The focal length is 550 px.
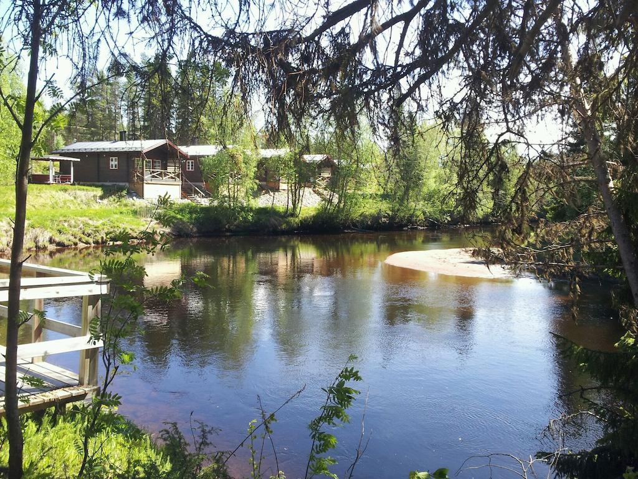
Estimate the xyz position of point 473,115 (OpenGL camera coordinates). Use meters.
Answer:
(1.10, 0.88, -3.93)

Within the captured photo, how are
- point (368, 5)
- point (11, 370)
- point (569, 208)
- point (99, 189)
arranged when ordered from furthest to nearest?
point (99, 189), point (569, 208), point (368, 5), point (11, 370)

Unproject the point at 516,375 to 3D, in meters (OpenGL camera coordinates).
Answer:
(3.70, -2.54, -10.33)

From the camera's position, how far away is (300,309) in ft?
51.4

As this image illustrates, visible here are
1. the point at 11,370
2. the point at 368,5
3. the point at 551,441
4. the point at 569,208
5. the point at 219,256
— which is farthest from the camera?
the point at 219,256

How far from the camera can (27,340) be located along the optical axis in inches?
423

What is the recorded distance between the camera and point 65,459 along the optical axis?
474 cm

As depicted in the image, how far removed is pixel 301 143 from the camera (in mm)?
3744

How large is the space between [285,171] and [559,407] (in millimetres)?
19482

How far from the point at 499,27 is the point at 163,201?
94.7 inches

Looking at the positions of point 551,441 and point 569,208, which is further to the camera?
point 569,208

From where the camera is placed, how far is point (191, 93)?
3.42 meters

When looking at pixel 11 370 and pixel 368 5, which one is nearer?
pixel 11 370

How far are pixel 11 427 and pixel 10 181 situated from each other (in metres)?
38.6

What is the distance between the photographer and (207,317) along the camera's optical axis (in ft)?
47.5

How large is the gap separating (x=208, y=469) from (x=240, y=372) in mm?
5792

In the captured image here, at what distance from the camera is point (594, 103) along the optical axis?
3.81 m

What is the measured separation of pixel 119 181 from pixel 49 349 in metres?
40.6

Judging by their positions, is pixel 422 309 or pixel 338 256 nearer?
pixel 422 309

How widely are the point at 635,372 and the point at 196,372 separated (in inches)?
296

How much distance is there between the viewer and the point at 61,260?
24.4 m

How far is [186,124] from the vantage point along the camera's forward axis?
339 centimetres

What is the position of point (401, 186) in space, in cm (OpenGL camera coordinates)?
(64, 41, -426)
